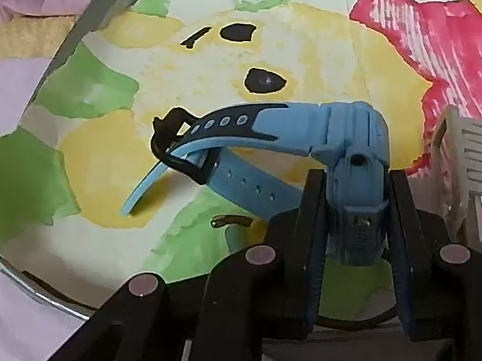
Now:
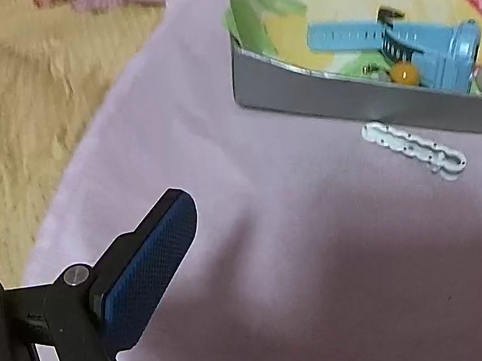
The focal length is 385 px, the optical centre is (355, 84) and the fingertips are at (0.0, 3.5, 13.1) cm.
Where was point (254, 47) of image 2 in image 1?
[25, 237]
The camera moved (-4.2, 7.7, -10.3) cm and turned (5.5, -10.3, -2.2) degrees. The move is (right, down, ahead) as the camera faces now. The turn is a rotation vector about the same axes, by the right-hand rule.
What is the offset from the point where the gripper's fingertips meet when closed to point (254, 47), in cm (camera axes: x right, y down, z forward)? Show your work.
Match in image 1: (25, 237)
Lens distortion: too large to triangulate
Depth ≈ 21.3 cm
Right of the camera ≈ -5.8 cm
Down from the camera ≈ -2.1 cm
Offset = (right, down, depth) - fingertips = (-5.8, -2.1, 21.3) - (0.0, 3.5, 13.1) = (-5.8, -5.6, 8.2) cm
Between the fingers? no
